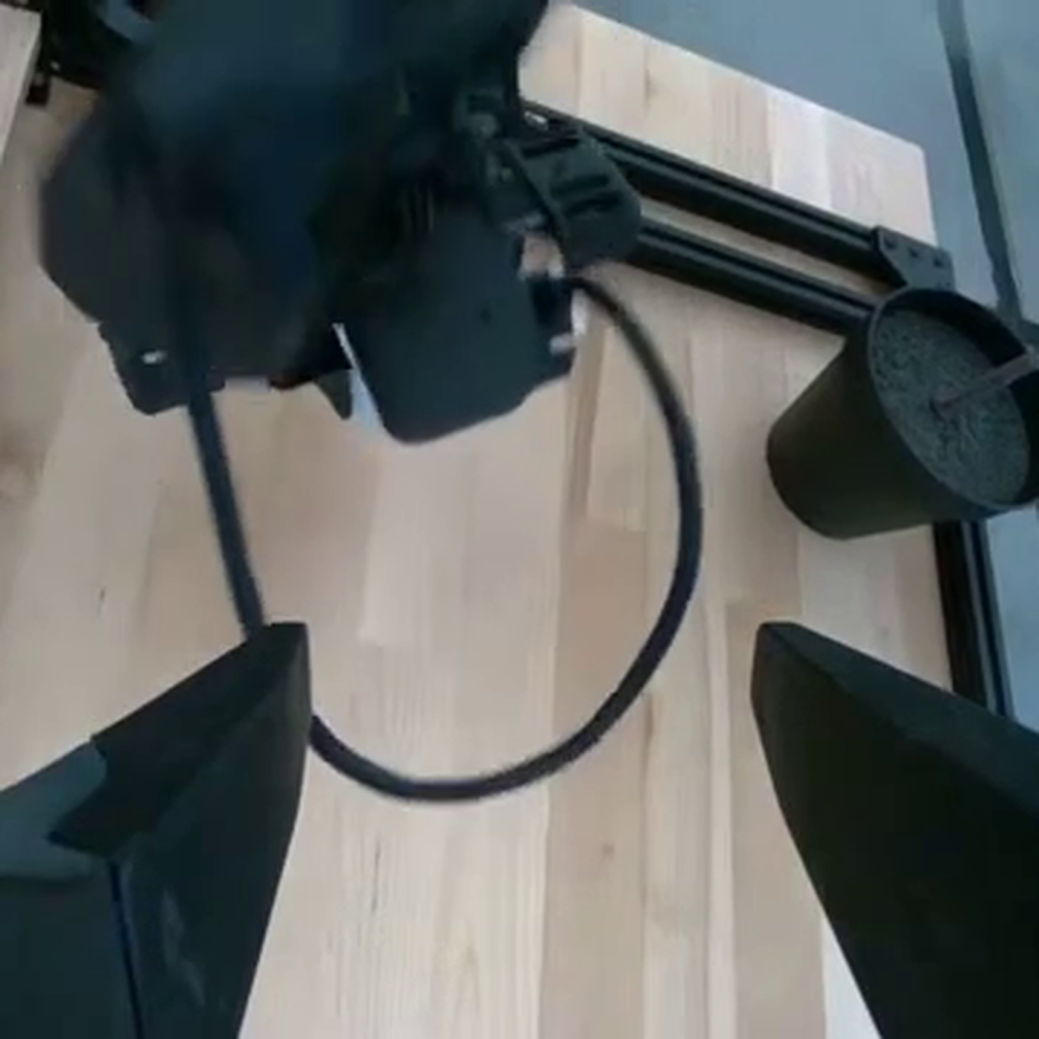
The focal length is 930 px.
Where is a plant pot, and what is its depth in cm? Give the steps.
Pixel: (878, 474)
Edges: (837, 356), (994, 514)
Size in the image = sqrt((994 - 837)^2 + (514 - 356)^2) = 223 px
Actual size ≈ 10.4 cm
Distance = focal length * actual size / size in the image = 930 * 10.4 / 223 = 43.4 cm
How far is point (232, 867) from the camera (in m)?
0.084
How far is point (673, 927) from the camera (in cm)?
41.0
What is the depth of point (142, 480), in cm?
39.8
